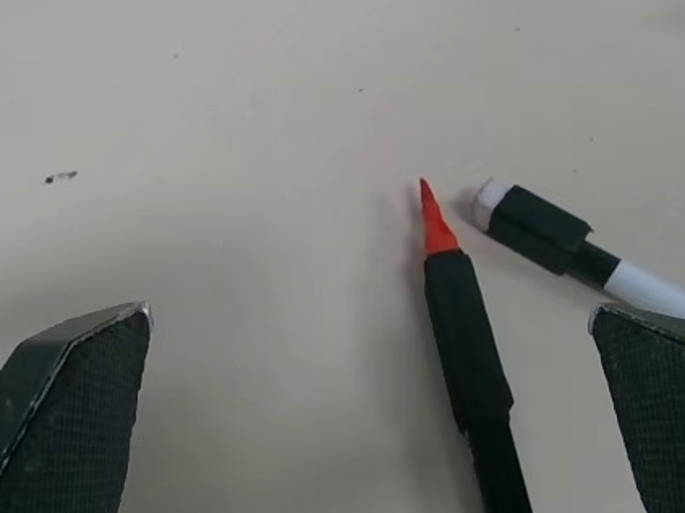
What's the z-distance of the surface at (x=462, y=195) from the camera?
a) 0.187 m
b) 0.268 m
=> a
How far into the scene is the surface at (x=436, y=377), counting from the camera?
a) 0.157 m
b) 0.263 m
c) 0.441 m
d) 0.093 m
=> a
Has the surface at (x=684, y=376) got more than 0.03 m of space between it and the camera?
a) Yes
b) No
=> a
Work out how far the surface at (x=370, y=178) is from the camera's viewpoint.
a) 0.100 m
b) 0.192 m
=> b
